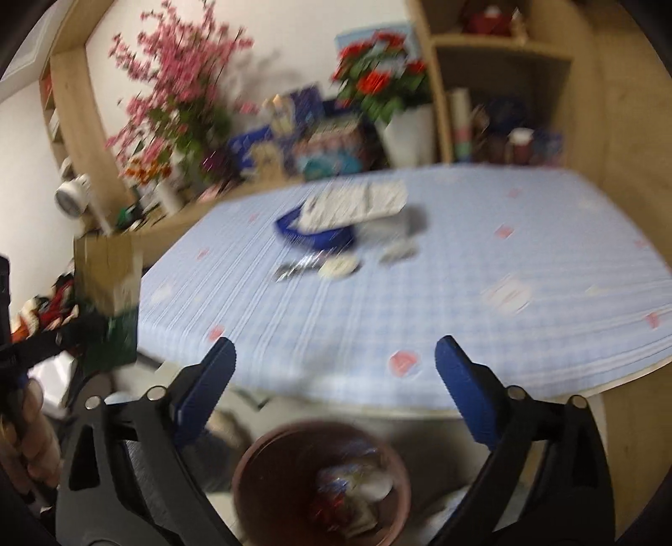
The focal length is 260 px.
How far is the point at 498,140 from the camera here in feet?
1.882

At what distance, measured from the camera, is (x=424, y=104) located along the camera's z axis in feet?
1.821

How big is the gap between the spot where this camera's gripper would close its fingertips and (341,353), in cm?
14.4

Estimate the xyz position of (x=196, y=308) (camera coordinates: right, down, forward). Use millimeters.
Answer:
(-239, 66, 392)

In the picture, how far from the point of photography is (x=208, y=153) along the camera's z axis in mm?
1044

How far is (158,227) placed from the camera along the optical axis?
43.12 inches

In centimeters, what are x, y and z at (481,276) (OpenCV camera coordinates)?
(18.3, 1.0, 29.3)

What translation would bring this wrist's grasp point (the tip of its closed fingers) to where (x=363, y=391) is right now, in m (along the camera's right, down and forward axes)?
(0.025, 0.082, 0.101)

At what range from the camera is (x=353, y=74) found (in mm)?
520

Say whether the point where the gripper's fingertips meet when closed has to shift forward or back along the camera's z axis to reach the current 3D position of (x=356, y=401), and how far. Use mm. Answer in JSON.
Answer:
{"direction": "forward", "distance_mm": 99}

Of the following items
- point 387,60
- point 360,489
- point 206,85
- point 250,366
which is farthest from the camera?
point 206,85

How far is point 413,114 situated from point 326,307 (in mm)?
544

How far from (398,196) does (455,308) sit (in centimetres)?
18.7

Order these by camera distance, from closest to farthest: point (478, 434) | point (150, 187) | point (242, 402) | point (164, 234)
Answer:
point (478, 434) → point (242, 402) → point (164, 234) → point (150, 187)

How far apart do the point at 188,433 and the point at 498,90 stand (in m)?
1.112

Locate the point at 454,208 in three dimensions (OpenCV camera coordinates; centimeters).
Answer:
(21.7, -11.3, 43.6)

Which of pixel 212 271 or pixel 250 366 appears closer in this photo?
pixel 250 366

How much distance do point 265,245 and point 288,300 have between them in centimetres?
18.4

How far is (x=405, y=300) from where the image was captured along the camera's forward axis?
30.0 centimetres

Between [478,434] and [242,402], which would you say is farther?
[242,402]

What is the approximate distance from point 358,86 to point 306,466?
2.857 ft

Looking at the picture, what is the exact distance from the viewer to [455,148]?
0.599 metres

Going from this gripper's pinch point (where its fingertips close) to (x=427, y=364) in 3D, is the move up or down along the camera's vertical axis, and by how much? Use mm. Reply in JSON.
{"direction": "down", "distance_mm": 55}

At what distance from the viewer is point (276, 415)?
0.697 meters

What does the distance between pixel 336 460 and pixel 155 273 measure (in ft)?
2.086

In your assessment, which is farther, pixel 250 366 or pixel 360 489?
pixel 360 489

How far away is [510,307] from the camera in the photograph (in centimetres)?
24.4
